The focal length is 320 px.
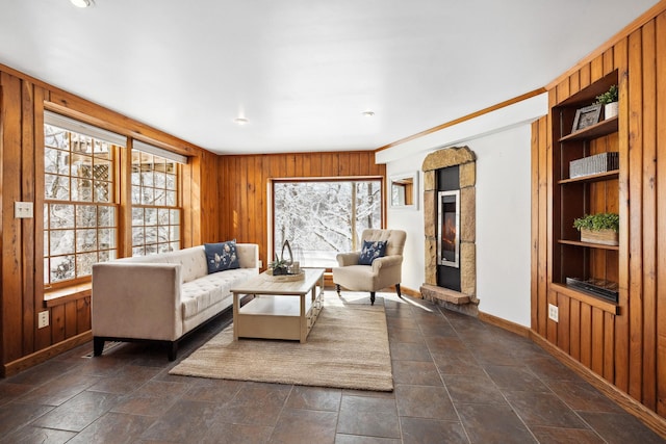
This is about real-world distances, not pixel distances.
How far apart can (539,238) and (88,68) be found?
401cm

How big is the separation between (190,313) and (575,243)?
3.25 meters

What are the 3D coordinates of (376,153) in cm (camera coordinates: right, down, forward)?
(71, -113, 521)

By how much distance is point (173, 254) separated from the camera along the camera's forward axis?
11.7 ft

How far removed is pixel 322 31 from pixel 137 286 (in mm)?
2379

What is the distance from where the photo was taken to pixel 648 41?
183cm

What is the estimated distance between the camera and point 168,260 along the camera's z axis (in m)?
3.44

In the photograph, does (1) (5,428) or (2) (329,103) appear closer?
(1) (5,428)

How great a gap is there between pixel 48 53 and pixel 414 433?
11.0ft

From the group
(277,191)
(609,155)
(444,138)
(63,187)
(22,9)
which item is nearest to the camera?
(22,9)

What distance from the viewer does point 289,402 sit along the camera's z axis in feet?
6.56

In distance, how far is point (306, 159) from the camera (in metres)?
5.32

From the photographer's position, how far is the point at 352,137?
4465 millimetres

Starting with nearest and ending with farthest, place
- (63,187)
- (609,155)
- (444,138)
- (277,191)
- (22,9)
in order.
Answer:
(22,9) → (609,155) → (63,187) → (444,138) → (277,191)

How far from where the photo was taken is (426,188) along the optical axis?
439cm

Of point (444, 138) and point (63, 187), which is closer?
point (63, 187)

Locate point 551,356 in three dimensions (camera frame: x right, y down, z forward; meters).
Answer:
(1.84, 1.13, 2.67)

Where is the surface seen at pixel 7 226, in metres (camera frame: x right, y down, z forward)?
(-2.42, 0.03, 2.36)

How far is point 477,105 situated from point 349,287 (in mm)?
2706

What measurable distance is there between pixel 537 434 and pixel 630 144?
1.82 m

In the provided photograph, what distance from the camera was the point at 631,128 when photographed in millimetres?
1963

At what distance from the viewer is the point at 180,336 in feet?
8.73
